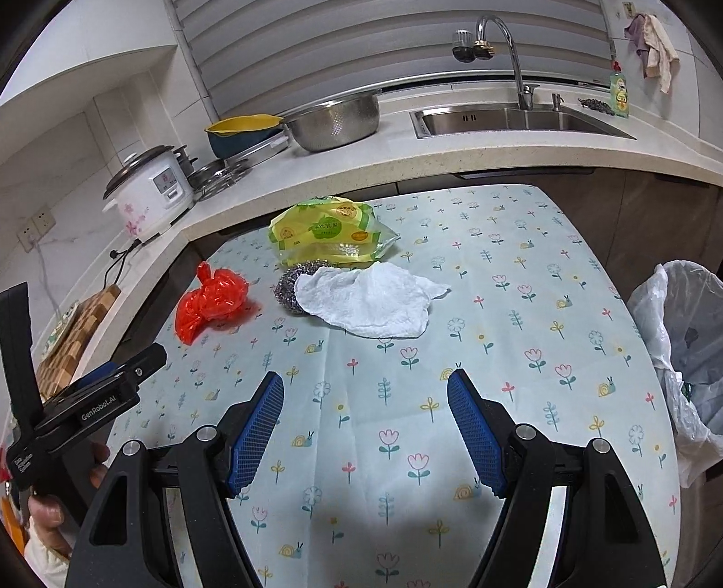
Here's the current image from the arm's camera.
Prompt: Estimate the true distance between the surface at (x=393, y=349) and the surface at (x=454, y=140).
Response: approx. 41.7 cm

Prompt: Work out how far the surface at (x=522, y=138) is from the surface at (x=274, y=173).
Response: approx. 55.0 cm

Prompt: From the camera's viewpoint, is the surface at (x=305, y=539) closer in than the surface at (x=393, y=349)?
Response: yes

Prompt: How far from the camera would you say the surface at (x=498, y=90) is?
Response: approx. 71.5 cm

Prompt: Which is closest to the camera between the surface at (x=427, y=74) and the surface at (x=522, y=138)?
Response: the surface at (x=522, y=138)

Prompt: The surface at (x=274, y=173) or the surface at (x=454, y=140), farther from camera?
Response: the surface at (x=274, y=173)

Prompt: Please determine how far apart the surface at (x=427, y=74) and the surface at (x=305, y=539) are.
Response: approx. 115.8 cm

